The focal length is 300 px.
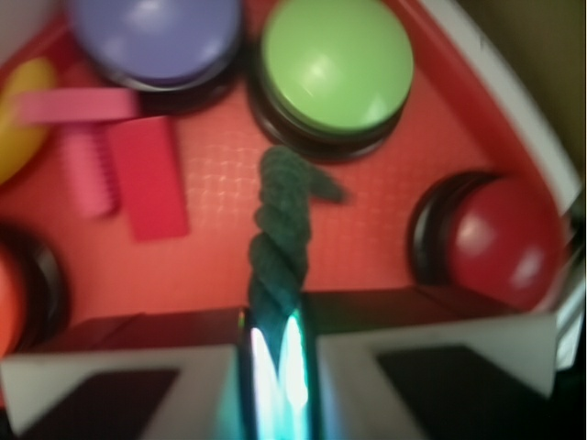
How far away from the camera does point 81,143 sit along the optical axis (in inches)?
5.14

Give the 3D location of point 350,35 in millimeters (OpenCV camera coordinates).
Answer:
(31, -83, 128)

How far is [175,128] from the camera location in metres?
0.16

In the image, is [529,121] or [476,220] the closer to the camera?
[476,220]

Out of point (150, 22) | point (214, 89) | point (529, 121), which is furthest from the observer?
point (529, 121)

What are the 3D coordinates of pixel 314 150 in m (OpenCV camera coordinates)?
(0.018, -0.037, 0.152)

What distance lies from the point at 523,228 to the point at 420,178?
5.7 centimetres

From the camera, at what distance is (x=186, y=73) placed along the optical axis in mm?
131

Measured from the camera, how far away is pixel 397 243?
166mm

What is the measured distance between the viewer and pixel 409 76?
0.439 feet

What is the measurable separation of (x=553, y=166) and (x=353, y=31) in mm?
170

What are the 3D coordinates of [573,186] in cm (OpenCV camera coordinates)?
(20.5, -2.6, 19.0)

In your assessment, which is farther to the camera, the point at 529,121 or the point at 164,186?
the point at 529,121

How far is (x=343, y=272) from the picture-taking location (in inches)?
6.43

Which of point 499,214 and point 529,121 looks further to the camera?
point 529,121

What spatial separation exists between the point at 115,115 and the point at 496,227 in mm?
183

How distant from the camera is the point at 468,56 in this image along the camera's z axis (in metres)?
0.18

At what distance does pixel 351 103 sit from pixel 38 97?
0.430ft

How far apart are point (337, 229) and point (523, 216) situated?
9.2 centimetres

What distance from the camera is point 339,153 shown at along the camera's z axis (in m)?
0.15

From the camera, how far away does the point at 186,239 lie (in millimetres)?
155

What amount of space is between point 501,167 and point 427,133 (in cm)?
5.1

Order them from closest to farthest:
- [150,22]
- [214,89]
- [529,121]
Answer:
[150,22] → [214,89] → [529,121]
